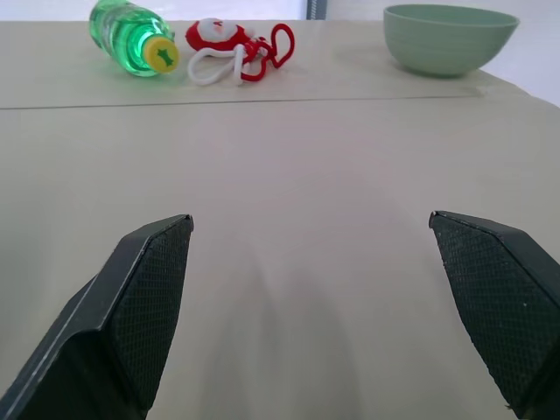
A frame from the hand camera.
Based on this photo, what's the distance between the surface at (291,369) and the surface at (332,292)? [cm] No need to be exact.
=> distance from the surface at (291,369) to the surface at (332,292) is roughly 4 cm
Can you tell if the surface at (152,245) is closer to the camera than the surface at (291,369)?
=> yes
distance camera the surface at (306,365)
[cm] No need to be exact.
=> From the viewpoint of this photo, the surface at (306,365) is 12 cm away.
